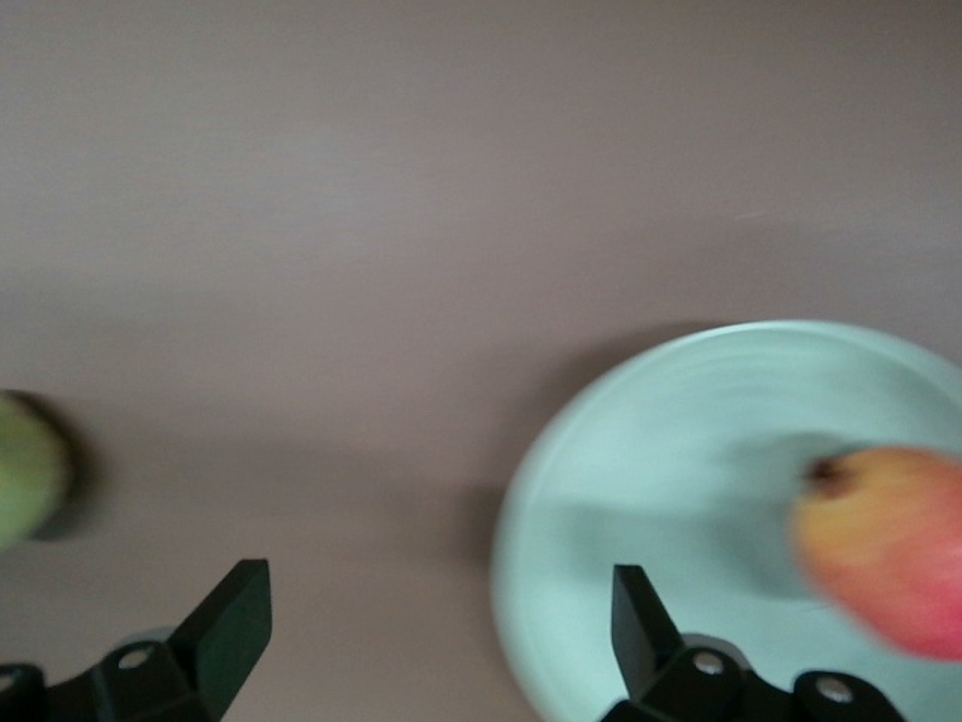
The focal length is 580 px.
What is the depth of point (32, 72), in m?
0.275
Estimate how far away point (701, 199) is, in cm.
25.3
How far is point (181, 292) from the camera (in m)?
0.280
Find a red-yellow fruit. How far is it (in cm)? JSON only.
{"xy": [877, 519], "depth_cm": 21.3}
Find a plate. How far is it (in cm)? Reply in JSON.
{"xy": [666, 473], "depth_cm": 26.0}
